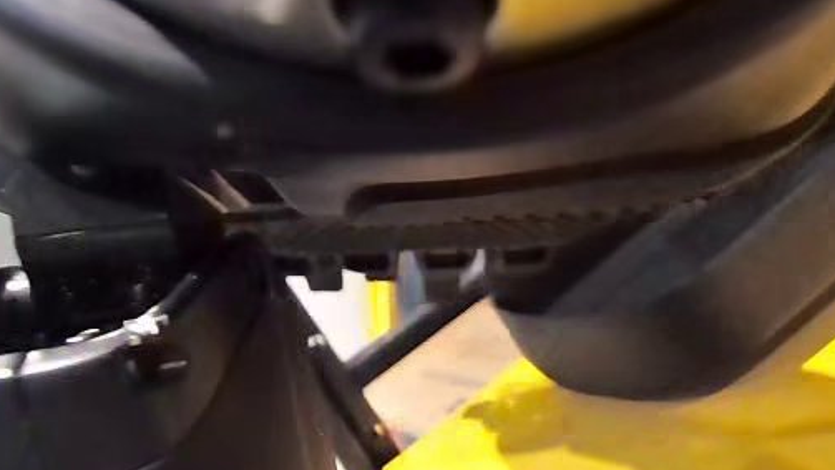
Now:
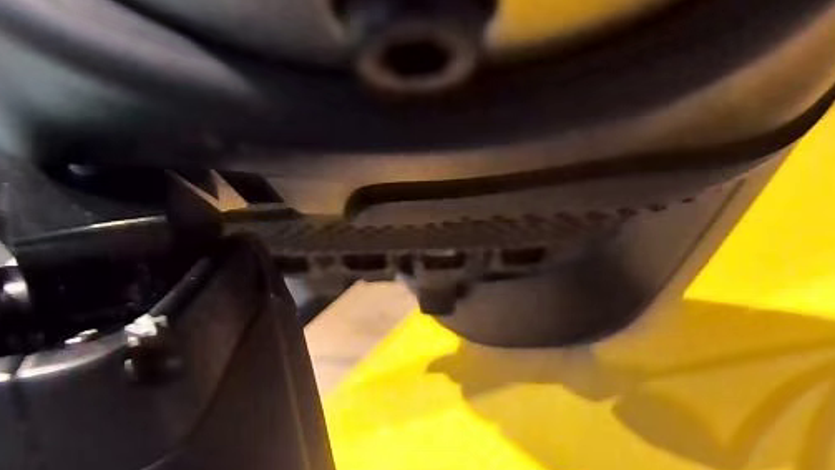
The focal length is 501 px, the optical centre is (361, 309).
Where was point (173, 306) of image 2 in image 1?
on the gripper
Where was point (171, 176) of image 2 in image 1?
on the gripper
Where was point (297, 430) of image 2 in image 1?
on the gripper
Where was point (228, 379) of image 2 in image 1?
on the gripper
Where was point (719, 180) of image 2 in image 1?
on the gripper
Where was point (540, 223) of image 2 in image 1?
on the gripper
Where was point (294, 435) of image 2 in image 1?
on the gripper
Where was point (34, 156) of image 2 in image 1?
on the gripper
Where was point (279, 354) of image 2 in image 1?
on the gripper
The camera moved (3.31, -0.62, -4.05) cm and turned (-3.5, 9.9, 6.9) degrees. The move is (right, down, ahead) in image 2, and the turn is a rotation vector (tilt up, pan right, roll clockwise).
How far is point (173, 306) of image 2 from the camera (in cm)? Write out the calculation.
Match in image 1: it moves with the camera, so can't triangulate
Depth: about 5.2 cm
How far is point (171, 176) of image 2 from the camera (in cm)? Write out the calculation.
Match in image 1: it moves with the camera, so can't triangulate
Depth: about 6.1 cm
